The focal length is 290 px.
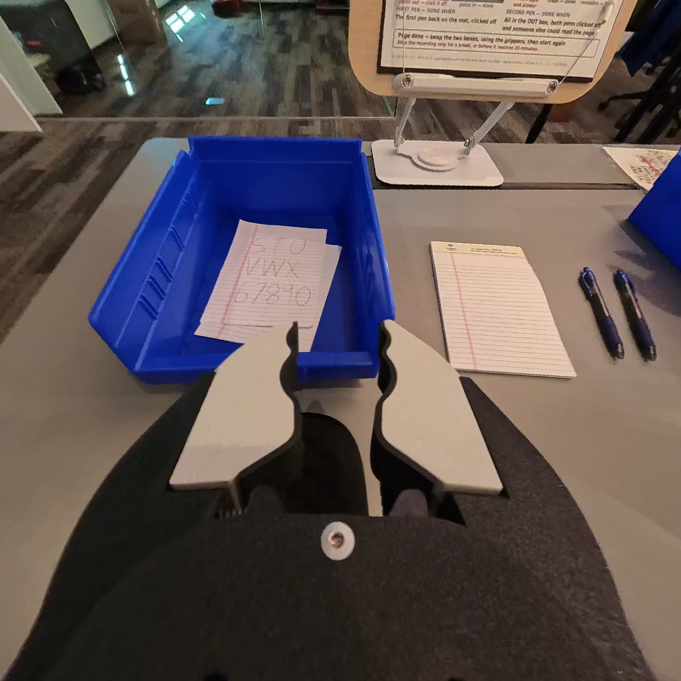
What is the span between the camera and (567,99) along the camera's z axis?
1.290 feet

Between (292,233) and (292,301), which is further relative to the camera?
(292,233)

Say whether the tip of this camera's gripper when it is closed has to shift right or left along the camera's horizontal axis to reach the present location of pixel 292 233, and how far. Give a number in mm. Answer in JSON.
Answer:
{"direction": "left", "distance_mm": 67}

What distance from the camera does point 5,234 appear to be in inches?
59.62

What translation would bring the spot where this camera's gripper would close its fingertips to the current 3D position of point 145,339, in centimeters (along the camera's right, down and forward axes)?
(-16.5, 0.7, 9.9)

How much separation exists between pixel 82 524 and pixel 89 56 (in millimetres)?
4333

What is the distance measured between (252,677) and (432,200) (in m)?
0.537

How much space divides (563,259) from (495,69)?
263mm

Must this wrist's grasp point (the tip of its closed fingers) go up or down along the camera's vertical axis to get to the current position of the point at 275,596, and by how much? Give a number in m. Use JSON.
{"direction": "down", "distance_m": 0.046}

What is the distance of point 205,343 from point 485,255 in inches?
14.80

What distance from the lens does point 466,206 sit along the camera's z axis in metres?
0.463

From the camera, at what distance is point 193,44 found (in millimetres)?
3620

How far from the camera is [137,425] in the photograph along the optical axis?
0.843 feet

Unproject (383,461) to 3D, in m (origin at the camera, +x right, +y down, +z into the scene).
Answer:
(0.011, 0.031, 0.072)

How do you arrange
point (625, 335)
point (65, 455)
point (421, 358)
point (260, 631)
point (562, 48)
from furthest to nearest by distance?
point (562, 48) > point (625, 335) > point (65, 455) > point (421, 358) > point (260, 631)

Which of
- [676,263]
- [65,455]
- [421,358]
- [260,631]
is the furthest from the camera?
[676,263]

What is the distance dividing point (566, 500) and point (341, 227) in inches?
16.28

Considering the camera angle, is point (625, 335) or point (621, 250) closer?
point (625, 335)

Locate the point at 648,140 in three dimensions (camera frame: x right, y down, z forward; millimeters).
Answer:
(2029, -1320, 1884)

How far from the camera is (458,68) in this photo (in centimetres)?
37.0

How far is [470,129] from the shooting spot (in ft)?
7.670

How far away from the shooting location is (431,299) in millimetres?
351

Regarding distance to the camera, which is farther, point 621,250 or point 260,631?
point 621,250

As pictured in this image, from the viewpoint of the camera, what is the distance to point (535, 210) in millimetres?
460

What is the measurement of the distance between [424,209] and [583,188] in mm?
308

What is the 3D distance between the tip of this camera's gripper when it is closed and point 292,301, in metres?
0.203

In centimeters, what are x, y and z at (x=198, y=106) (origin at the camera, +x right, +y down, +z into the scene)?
(-125.3, -206.3, 252.0)
